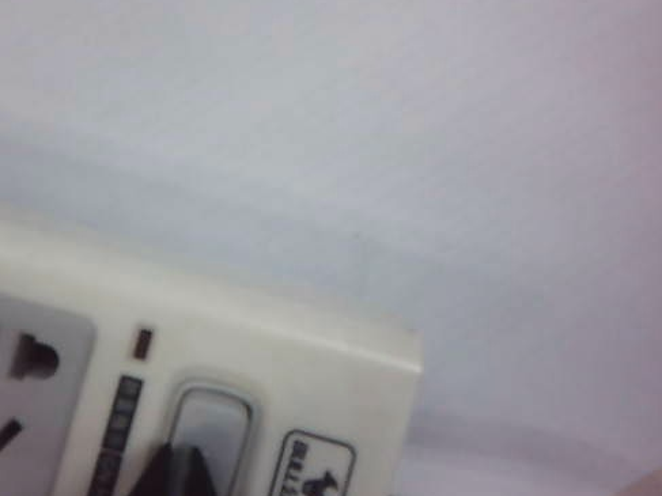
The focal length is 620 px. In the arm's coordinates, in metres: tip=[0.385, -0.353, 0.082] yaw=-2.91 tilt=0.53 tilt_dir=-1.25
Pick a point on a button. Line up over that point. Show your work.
Button: pixel (207, 430)
Where the gripper would land: (186, 439)
Gap right in the picture ≈ 0.003 m
Gap up in the picture ≈ 0.001 m
Picture right, in the arm's axes = (cos(yaw), sin(yaw)) = (cos(-2.91), sin(-2.91)) = (-0.973, -0.230)
Picture up, in the arm's axes = (-sin(yaw), cos(yaw)) = (0.230, -0.973)
Move = gap right * picture right + gap up * picture up = 0.003 * (-0.973, -0.230) + 0.001 * (0.230, -0.973) = (-0.003, -0.002) m
Target = tip + move = (0.385, -0.353) + (-0.003, -0.002) = (0.382, -0.355) m
Length of the move = sqrt((-0.003)^2 + (-0.002)^2) = 0.004 m
Lined up before the move (within 0.02 m)? 0.004 < 0.02, so yes
